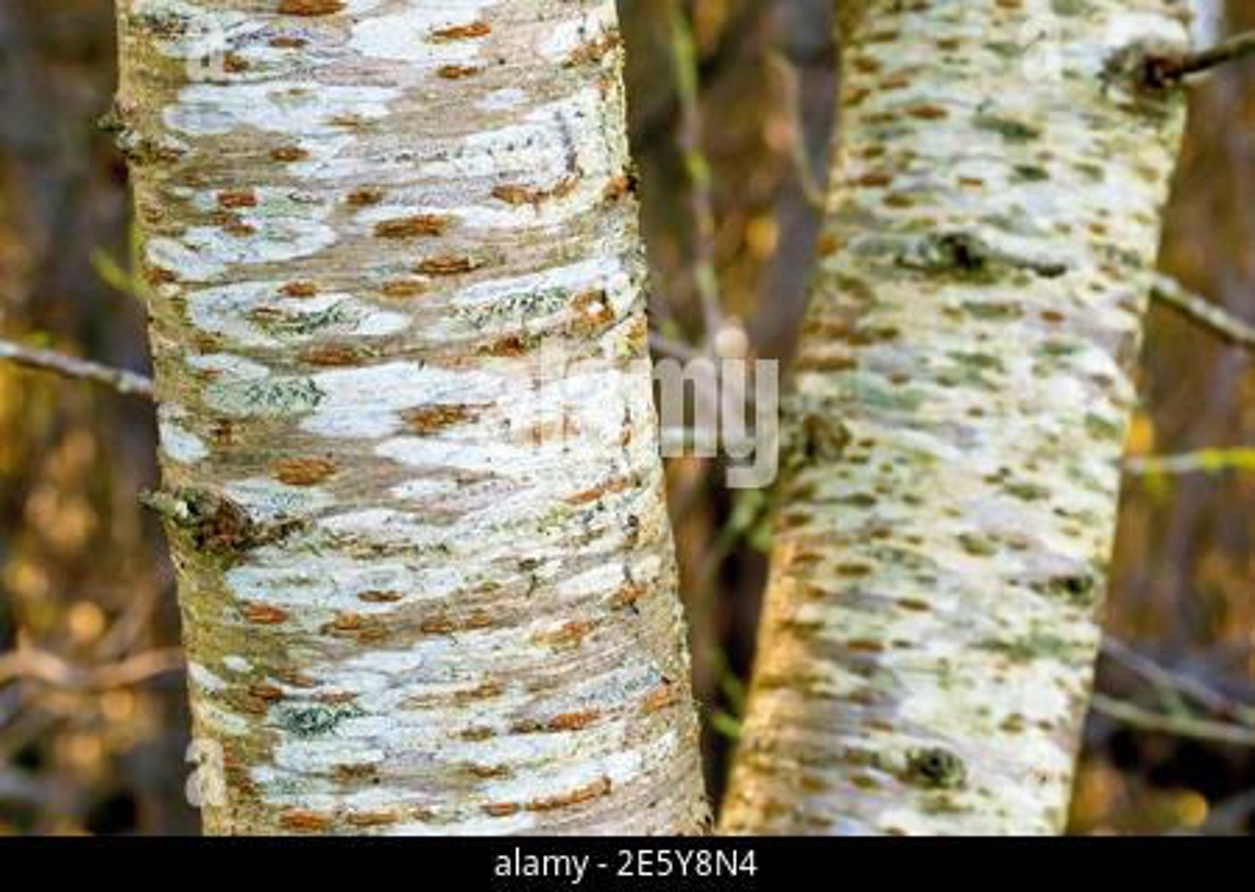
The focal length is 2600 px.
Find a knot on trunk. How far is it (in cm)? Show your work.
Pixel: (213, 522)
Edge pixels: (140, 500), (285, 536)
Span in pixels = √((285 - 140)² + (536 - 500)²) = 149 px
Actual span ≈ 3.5 cm
Depth = focal length × actual span / span in pixels = 2600 × 3.5 / 149 = 61.1 cm
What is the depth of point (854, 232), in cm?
84.5
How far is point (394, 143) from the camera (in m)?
0.588
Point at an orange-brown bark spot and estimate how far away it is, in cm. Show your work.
Pixel: (573, 795)
Edge pixels: (528, 809), (609, 787)
Span in pixels = √((609 - 528)² + (809 - 787)²) = 84 px
Actual span ≈ 2.0 cm
Depth = focal length × actual span / span in pixels = 2600 × 2.0 / 84 = 61.9 cm
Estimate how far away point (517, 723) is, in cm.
61.0
